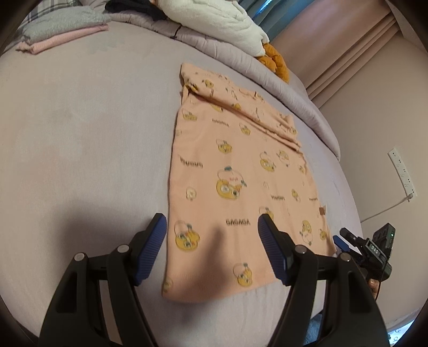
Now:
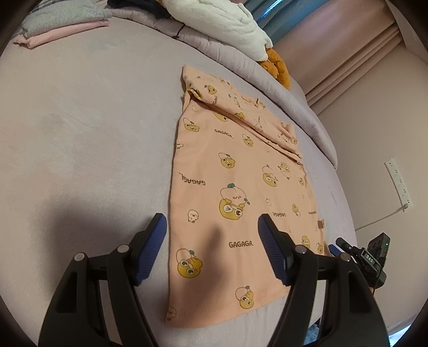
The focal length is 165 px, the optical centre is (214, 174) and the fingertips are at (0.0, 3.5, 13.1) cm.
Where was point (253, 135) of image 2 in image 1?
[250, 125]
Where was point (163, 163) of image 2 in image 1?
[163, 147]
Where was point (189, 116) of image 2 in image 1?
[187, 107]
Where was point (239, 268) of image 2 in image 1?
[236, 246]
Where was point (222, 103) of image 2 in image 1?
[219, 96]
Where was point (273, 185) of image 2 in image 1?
[271, 170]
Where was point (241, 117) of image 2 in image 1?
[238, 108]
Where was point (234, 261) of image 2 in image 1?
[232, 238]
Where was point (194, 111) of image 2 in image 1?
[192, 103]
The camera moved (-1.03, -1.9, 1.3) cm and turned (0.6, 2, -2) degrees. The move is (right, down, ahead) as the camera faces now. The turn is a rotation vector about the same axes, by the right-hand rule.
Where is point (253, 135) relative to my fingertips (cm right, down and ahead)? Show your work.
Match in image 1: (250, 125)
Lens distortion: small
Corrected for the turn = (250, 125) rotated by (-0.6, -2, 2) degrees = (246, 128)
Shift in x = 246 - 253 = -7 px, too small to triangulate
Depth by eye ≈ 31.9 cm
Right of the camera ≈ 7.9 cm
Down from the camera ≈ -7.9 cm
Offset = (right, down, depth) - fingertips = (7.9, -7.9, 31.9) - (0.0, 3.5, 13.1) = (7.9, -11.4, 18.8) cm
Between the fingers? no
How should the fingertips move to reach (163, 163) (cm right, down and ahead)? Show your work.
Match in image 1: (163, 147)
Lens distortion: small
Corrected for the turn = (163, 147) rotated by (-0.6, -2, 2) degrees = (158, 147)
Shift in y = 147 - 163 = -16 px
Pixels from centre = 147 - 174 = -27 px
Depth = (focal length * move down - pixels from centre * move ahead) / shift = (165 * (-1.9) - (-27) * 1.3) / (-16) = (-313.5 - (-35.1)) / (-16) = -278.4 / (-16) = 17.4 cm
Right of the camera ≈ -5.6 cm
Down from the camera ≈ -1.2 cm
Offset = (right, down, depth) - fingertips = (-5.6, -1.2, 17.4) - (0.0, 3.5, 13.1) = (-5.6, -4.7, 4.3) cm
Between the fingers? no
